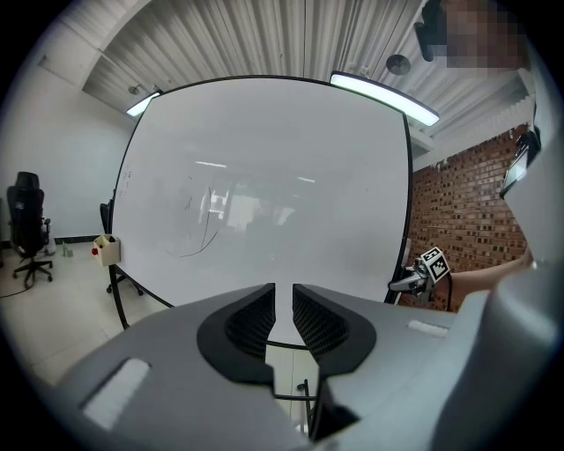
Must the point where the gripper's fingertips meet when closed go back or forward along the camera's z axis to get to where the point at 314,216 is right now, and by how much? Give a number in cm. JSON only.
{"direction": "forward", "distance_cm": 19.7}

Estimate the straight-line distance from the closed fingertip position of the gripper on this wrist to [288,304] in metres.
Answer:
0.269

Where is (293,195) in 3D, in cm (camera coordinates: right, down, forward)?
(2.3, -6.3, 30.8)

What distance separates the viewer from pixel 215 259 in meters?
0.323

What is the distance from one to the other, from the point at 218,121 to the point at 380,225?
0.539 m

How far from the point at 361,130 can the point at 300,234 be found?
33.7cm

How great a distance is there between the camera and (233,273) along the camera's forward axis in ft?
1.060

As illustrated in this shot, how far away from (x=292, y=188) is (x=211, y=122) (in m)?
0.330

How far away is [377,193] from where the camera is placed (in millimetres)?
294

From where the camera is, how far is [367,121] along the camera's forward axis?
0.294m

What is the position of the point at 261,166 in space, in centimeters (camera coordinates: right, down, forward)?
(-5.4, -13.6, 31.1)

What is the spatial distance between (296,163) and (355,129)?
0.201m

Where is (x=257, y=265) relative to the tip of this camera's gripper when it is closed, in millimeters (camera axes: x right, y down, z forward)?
(-72, 56, 209)

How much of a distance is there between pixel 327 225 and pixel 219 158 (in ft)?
1.082

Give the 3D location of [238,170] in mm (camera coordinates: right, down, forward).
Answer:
(-114, -130, 314)

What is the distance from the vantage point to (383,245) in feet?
0.980

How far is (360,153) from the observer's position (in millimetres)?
297

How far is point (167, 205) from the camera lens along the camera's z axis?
32.9 centimetres

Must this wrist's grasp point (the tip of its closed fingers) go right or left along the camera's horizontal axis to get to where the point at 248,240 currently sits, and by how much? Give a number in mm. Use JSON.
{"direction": "left", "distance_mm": 92}

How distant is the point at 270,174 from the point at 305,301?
0.932 ft

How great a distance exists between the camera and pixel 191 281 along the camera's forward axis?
333 mm

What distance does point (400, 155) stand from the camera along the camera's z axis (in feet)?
0.946
